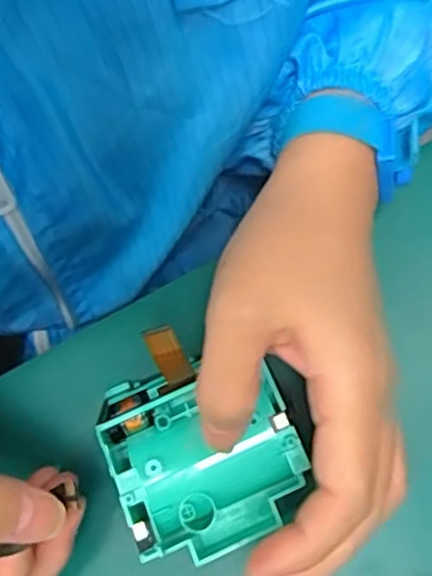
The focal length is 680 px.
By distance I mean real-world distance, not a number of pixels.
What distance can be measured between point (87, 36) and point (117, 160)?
0.186 ft

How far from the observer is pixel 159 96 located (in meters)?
0.26

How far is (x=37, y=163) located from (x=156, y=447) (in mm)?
122

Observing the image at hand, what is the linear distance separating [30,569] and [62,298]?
4.85 inches

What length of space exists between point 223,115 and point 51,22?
0.08 metres

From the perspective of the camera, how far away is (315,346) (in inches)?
9.11

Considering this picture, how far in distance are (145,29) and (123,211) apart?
8.6 cm

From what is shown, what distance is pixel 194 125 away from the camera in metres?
0.28

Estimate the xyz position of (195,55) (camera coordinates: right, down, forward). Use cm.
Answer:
(-0.8, -8.9, 25.2)

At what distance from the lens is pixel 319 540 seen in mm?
229

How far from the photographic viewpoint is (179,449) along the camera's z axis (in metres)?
0.28

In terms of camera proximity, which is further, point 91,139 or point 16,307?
point 16,307

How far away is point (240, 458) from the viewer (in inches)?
10.94

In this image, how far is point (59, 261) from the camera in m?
0.30

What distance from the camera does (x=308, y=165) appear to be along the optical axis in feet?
0.85

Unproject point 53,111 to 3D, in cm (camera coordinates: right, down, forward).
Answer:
(-5.9, -6.4, 24.1)

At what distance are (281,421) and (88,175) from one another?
0.12 metres

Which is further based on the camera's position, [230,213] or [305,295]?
[230,213]

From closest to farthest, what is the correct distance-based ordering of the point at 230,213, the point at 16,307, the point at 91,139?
the point at 91,139 → the point at 16,307 → the point at 230,213

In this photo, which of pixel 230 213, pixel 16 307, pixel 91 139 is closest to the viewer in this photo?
pixel 91 139

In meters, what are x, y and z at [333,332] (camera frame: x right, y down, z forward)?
(0.040, 0.014, 0.232)

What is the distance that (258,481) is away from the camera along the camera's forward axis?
27.6cm
